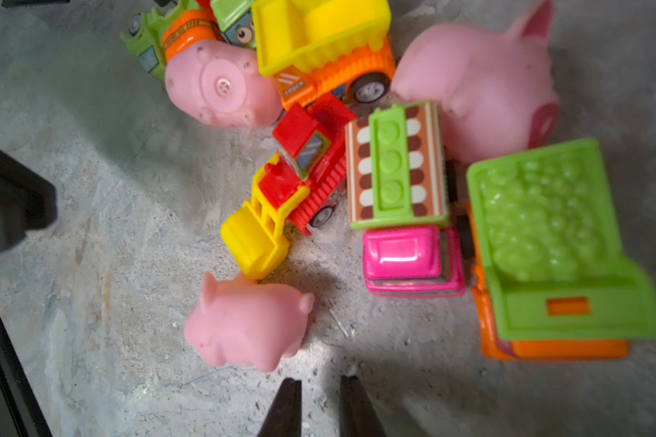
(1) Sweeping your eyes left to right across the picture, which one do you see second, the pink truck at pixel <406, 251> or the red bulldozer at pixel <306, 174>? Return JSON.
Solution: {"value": "the pink truck"}
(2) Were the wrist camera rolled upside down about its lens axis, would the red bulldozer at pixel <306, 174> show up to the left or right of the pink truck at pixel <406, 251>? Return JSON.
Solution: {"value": "right"}
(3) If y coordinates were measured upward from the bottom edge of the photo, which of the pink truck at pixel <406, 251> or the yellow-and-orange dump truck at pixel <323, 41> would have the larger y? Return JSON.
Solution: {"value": "the yellow-and-orange dump truck"}
